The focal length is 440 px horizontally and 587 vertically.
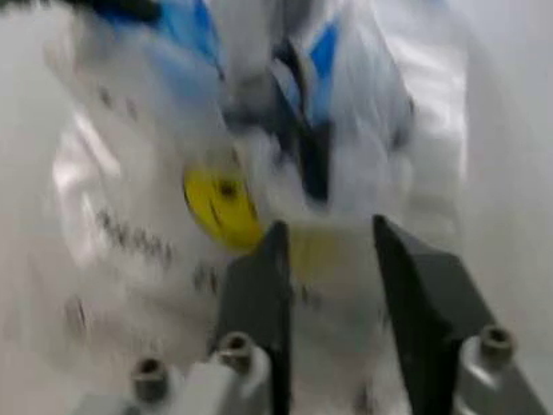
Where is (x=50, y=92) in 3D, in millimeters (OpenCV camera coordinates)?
(-281, -106, 550)

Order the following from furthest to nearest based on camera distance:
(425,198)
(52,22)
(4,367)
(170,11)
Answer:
(4,367), (52,22), (425,198), (170,11)

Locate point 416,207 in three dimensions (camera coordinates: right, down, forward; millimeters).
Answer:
(124, 0, 383)

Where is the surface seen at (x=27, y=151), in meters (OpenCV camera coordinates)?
(-0.325, -0.054, 0.575)

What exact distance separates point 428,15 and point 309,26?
4.24 inches

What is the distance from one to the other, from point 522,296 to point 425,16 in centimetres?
23.8

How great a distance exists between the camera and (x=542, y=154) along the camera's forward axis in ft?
1.363

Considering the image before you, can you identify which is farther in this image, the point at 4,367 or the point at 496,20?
the point at 4,367

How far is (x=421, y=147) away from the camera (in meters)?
0.379

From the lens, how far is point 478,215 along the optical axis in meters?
0.439

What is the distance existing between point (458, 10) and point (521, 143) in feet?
0.375

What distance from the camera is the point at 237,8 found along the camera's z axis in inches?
16.81

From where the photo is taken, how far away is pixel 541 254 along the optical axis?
1.409 ft

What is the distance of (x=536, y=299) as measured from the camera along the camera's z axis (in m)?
0.437

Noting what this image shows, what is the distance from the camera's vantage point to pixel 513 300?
44.3 cm

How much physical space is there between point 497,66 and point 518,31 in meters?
0.028

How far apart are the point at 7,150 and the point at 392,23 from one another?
0.503 metres

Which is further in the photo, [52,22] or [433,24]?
[52,22]

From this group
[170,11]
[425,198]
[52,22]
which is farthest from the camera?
[52,22]

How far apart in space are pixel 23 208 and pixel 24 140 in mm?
71

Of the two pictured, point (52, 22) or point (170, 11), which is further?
point (52, 22)

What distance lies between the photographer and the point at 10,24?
548mm

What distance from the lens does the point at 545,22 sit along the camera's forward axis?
39.8cm
